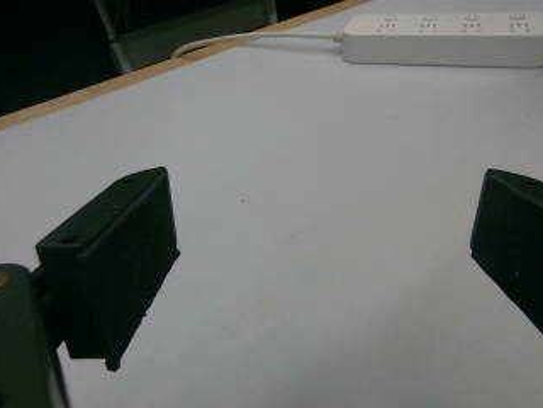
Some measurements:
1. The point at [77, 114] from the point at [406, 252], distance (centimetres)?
39.4 cm.
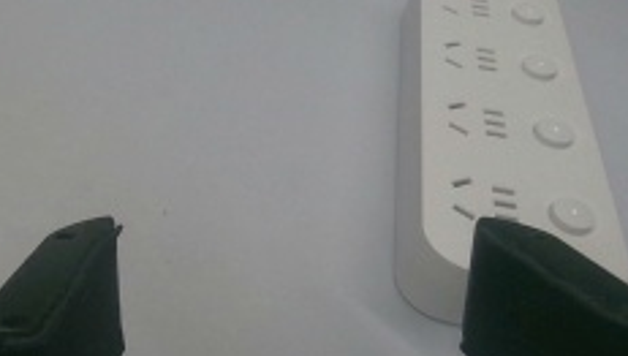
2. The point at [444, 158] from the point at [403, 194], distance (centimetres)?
2.1 cm.
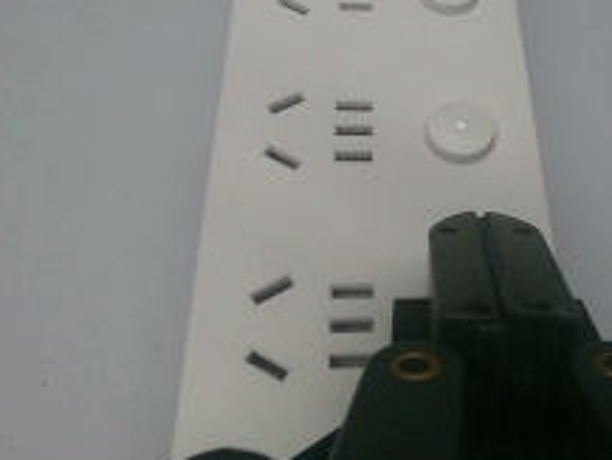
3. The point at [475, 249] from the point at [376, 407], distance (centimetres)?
3.1 cm.
